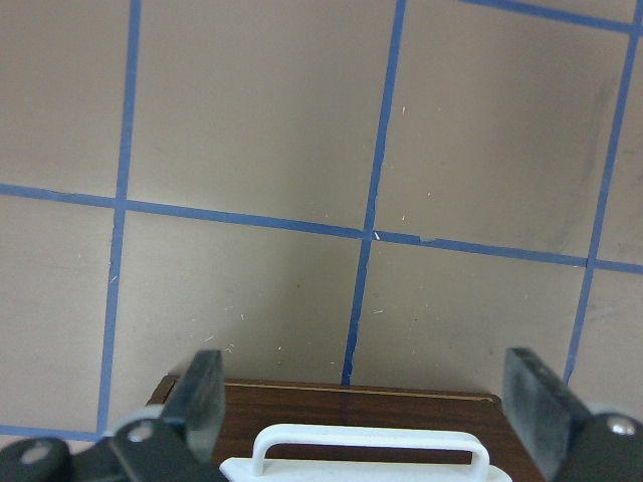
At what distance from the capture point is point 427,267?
0.479m

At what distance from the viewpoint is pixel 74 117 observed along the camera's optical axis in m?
0.434

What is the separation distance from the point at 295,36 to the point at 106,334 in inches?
13.40

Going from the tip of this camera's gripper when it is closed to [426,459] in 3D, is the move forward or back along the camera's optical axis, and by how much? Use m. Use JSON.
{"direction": "forward", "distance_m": 0.206}

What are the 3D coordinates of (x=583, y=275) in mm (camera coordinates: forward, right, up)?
(496, 268, -38)

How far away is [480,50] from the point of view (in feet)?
1.508

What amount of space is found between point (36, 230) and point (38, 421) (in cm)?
18.9

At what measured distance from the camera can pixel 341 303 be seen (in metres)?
0.475

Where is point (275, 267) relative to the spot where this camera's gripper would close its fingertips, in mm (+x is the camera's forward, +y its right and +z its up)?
(306, -65, 11)

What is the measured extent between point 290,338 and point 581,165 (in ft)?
1.136

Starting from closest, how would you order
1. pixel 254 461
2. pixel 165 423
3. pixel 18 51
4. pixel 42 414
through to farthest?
pixel 165 423
pixel 254 461
pixel 18 51
pixel 42 414

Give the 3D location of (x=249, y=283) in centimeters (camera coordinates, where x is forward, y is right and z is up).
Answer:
(46.5, -7.9, -4.3)

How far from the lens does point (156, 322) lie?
1.511 feet

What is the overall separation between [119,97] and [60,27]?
79 millimetres

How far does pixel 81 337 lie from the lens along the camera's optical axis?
45.7 centimetres

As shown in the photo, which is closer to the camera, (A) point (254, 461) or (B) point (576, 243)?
(A) point (254, 461)

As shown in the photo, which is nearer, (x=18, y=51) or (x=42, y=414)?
(x=18, y=51)

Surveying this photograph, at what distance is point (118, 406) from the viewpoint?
18.37 inches

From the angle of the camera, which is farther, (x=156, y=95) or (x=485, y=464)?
(x=156, y=95)

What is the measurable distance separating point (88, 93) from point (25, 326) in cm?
23.1

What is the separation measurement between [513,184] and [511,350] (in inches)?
14.79

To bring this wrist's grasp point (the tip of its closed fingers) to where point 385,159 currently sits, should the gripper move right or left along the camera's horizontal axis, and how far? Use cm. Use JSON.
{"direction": "right", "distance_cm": 4.4}

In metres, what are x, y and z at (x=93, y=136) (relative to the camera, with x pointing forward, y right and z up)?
(0.438, -0.220, 0.097)

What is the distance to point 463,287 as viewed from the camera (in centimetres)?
48.5

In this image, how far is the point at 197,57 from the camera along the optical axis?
438 mm

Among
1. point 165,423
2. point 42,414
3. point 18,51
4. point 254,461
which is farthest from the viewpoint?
point 42,414

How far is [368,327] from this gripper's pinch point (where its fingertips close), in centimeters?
32.6
